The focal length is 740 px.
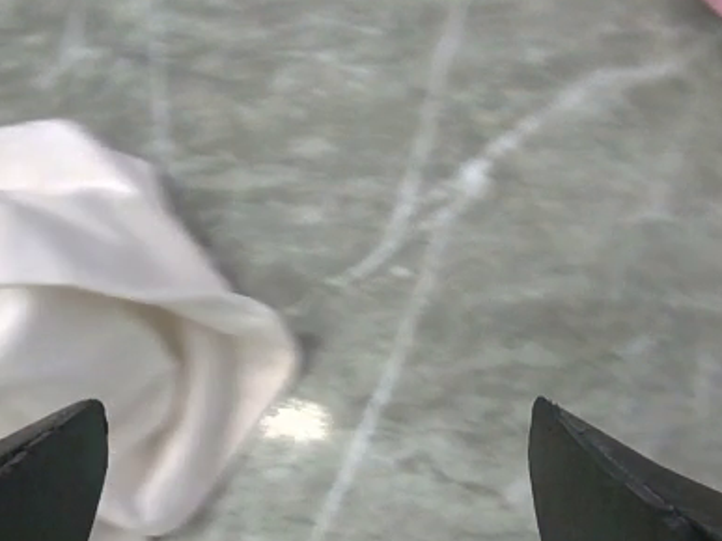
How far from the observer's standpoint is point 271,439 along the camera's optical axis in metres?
0.316

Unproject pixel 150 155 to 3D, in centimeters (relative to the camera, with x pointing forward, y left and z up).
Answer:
(36.5, 10.4, 5.6)

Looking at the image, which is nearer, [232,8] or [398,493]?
[398,493]

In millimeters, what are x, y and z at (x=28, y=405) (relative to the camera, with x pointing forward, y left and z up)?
(252, 117, -48)

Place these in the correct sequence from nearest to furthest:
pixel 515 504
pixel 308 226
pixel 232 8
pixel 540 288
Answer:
pixel 515 504
pixel 540 288
pixel 308 226
pixel 232 8

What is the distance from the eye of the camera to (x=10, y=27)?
401 mm

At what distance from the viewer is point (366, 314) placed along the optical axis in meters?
0.327

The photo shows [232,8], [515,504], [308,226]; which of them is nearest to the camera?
[515,504]

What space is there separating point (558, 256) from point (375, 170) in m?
0.092

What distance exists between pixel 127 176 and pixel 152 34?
0.361 feet

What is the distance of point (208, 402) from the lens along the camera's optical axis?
0.324 meters

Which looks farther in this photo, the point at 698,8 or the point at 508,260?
the point at 698,8

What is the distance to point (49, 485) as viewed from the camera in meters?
0.118

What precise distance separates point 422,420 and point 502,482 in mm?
41

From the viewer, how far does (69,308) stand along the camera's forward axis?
25.1 centimetres

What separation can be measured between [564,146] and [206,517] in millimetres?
229

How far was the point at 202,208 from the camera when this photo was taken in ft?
1.159

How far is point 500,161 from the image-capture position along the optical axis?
1.114 feet

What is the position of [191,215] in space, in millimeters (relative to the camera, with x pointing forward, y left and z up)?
(353, 81, 26)

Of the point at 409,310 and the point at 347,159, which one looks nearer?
the point at 409,310

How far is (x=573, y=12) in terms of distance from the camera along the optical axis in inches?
14.05

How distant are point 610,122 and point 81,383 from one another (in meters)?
0.251

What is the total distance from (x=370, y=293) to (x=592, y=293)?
9.5cm
